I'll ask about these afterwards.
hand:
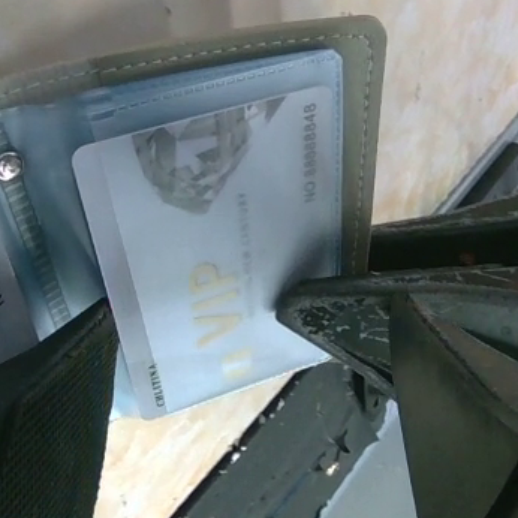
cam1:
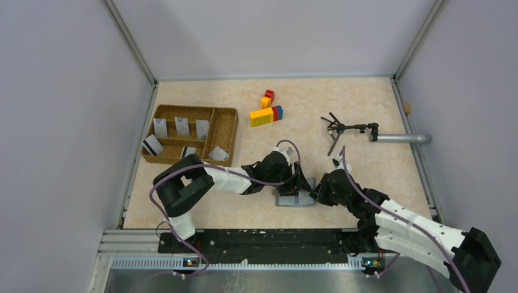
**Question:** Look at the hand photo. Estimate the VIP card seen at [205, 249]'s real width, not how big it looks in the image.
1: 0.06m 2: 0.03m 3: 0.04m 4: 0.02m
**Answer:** 1

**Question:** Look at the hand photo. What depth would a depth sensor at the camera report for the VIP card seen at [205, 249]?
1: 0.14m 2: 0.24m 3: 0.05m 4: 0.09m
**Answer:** 1

